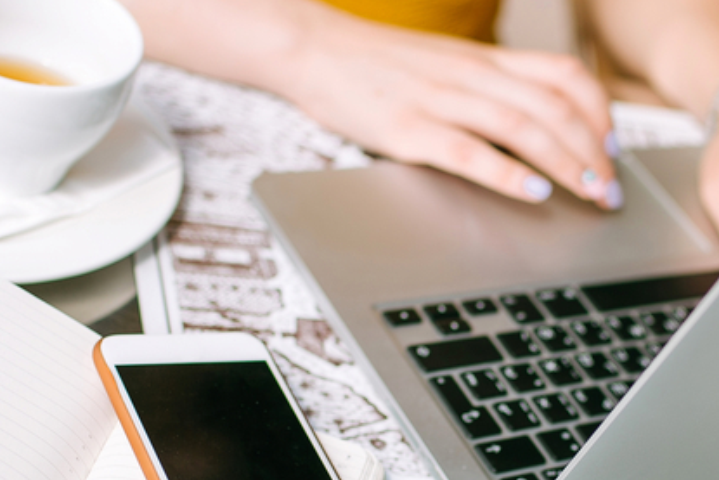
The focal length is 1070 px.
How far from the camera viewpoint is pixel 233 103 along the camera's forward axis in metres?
0.68

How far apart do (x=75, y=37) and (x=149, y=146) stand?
0.06m

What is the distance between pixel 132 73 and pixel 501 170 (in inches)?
8.8

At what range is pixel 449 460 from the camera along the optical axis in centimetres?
44

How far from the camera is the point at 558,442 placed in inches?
17.7

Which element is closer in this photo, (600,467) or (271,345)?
(600,467)

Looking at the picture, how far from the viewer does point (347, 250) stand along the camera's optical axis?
1.82 ft

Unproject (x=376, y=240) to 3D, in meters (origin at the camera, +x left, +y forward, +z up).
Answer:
(-0.01, 0.57, 0.00)

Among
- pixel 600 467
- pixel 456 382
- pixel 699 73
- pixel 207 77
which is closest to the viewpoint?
pixel 600 467

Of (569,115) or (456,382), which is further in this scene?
(569,115)

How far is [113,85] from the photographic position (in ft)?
1.60

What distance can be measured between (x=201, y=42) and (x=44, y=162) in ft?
0.67

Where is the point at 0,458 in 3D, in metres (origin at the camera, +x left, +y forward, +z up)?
(0.12, 0.37, -0.07)

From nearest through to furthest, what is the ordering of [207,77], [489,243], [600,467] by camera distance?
[600,467]
[489,243]
[207,77]

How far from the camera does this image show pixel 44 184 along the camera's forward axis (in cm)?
52

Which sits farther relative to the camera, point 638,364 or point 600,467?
point 638,364

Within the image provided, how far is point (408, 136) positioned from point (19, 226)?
0.77ft

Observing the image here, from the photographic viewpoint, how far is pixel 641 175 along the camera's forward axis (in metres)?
0.69

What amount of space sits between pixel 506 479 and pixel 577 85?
336 mm

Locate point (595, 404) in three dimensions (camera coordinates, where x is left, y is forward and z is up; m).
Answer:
(-0.11, 0.47, -0.07)

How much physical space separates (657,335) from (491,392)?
115mm

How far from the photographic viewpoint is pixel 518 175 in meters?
0.63

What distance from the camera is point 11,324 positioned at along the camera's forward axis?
0.42 meters
